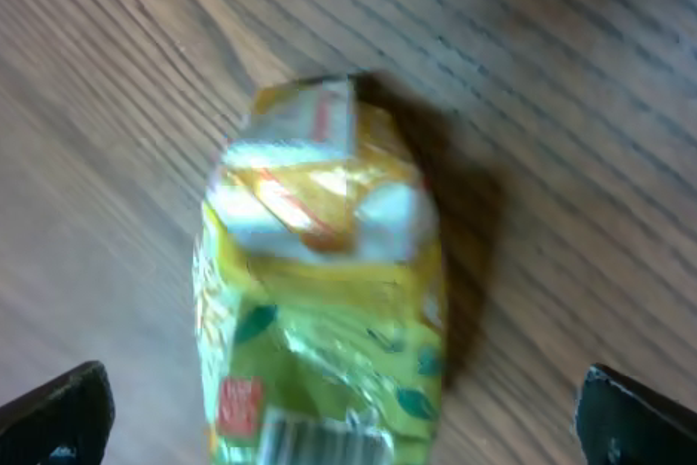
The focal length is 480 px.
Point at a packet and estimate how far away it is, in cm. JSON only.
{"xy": [318, 290], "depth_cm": 11.2}
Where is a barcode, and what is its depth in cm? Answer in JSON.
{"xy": [318, 447], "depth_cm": 11.8}
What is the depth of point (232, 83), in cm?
15.0
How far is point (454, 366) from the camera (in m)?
0.159
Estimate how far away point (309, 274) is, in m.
0.111
